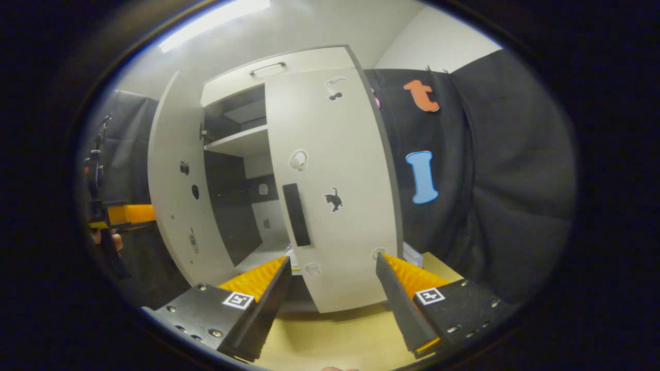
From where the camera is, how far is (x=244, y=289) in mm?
79

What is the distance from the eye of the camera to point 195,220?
30.2 centimetres

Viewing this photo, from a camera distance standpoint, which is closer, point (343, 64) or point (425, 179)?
point (343, 64)

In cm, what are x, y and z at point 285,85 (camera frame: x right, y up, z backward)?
(-11.9, 31.0, -34.2)

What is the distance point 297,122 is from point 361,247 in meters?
0.369

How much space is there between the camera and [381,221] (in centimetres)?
37.1

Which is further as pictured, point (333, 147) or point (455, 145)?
point (455, 145)

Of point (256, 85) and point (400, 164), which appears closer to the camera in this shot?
point (256, 85)

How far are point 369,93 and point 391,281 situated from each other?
437 mm

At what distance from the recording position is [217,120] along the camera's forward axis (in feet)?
1.422

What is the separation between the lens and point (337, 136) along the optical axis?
355mm

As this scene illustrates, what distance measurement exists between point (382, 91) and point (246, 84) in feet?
2.395

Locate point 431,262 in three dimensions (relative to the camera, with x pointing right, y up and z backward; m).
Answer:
(0.576, -0.469, -0.732)

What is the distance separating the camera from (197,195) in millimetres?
331

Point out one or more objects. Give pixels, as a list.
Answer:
- pale grey shoe cabinet (309,60)
- light wooden table (330,335)

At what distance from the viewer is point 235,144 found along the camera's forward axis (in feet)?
1.430

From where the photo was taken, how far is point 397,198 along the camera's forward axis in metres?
0.366

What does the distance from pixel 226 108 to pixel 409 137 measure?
84.5 cm
